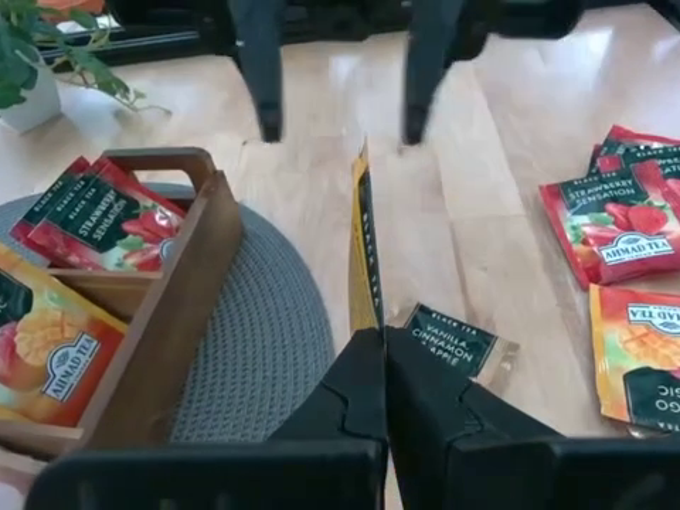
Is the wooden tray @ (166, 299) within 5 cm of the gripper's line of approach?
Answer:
No.
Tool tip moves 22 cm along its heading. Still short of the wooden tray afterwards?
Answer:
No.
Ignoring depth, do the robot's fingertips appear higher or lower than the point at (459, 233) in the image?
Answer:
Lower.
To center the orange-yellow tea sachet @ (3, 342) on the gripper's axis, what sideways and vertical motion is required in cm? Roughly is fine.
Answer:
Left 15 cm, down 5 cm.
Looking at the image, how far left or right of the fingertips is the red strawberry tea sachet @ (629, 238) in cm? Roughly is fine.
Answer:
Right 15 cm.
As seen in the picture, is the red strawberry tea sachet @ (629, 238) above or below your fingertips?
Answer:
Above.
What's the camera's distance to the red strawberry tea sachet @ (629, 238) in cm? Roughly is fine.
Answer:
~24 cm.
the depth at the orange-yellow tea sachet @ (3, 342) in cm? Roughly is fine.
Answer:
~20 cm.
